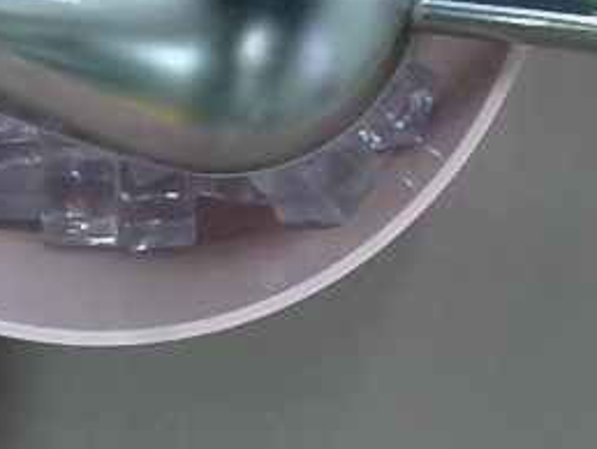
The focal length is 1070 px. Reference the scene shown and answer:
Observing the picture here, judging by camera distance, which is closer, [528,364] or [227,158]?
[227,158]

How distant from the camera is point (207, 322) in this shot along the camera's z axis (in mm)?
241

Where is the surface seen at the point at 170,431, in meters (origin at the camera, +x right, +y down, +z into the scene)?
(-0.041, 0.067, 0.342)

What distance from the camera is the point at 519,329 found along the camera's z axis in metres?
0.347

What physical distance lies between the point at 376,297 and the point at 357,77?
122mm

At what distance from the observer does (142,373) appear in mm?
340

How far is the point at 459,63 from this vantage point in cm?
26.7

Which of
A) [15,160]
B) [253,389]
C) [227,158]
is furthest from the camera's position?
[253,389]

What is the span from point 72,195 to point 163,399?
0.287 feet

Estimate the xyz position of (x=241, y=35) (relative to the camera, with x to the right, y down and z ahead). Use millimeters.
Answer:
(-12, -40, 227)

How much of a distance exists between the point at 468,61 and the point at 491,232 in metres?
0.094

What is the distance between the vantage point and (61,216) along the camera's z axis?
0.284 metres

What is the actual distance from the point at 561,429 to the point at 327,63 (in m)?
0.177

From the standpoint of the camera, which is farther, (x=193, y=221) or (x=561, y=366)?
(x=561, y=366)

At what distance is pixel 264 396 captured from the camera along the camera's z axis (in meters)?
0.343

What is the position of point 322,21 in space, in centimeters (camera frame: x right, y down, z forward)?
(0.5, -4.2, 22.6)

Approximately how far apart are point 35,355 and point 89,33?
13.9cm

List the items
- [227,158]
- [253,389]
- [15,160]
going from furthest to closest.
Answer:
[253,389]
[15,160]
[227,158]

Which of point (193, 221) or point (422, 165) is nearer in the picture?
point (422, 165)

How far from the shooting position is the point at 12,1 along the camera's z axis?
23.1 cm

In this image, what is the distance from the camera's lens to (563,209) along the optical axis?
345 millimetres

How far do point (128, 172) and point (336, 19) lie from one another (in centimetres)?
8.1

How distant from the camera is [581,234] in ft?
1.136
